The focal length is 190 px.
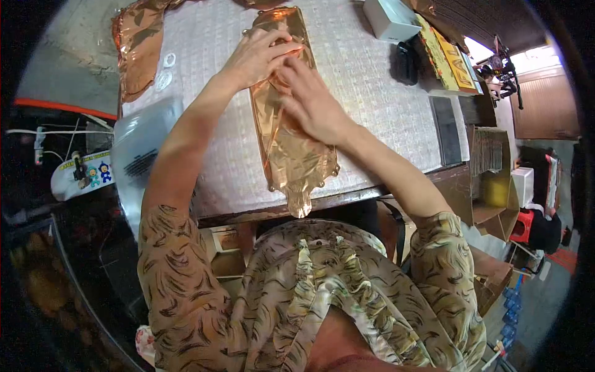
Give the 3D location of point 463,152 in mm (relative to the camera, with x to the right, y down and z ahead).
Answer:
(428, -83, 332)

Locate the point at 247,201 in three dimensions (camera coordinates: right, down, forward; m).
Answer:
(-0.084, 0.029, 0.344)

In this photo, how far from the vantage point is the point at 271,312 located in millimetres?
188

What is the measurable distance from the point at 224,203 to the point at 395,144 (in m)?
0.354

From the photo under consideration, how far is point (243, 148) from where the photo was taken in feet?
1.112

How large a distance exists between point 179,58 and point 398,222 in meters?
0.780

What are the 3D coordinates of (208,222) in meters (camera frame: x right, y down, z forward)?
(-0.165, 0.071, 0.342)

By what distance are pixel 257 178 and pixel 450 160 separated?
0.443m

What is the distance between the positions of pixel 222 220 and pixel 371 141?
300 mm

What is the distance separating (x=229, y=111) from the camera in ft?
1.090

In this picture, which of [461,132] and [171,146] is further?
[461,132]

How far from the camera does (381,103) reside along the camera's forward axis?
331 millimetres

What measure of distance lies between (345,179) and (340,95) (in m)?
0.163

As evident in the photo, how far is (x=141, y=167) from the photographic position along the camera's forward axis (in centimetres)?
31.1

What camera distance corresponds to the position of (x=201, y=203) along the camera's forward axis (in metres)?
0.341

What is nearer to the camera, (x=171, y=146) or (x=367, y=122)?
(x=171, y=146)

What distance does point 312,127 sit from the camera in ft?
0.949

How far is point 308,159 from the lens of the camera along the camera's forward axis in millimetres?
340

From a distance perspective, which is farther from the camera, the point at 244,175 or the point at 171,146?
the point at 244,175

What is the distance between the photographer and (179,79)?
31.9 centimetres

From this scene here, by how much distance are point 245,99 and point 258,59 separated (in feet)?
0.276
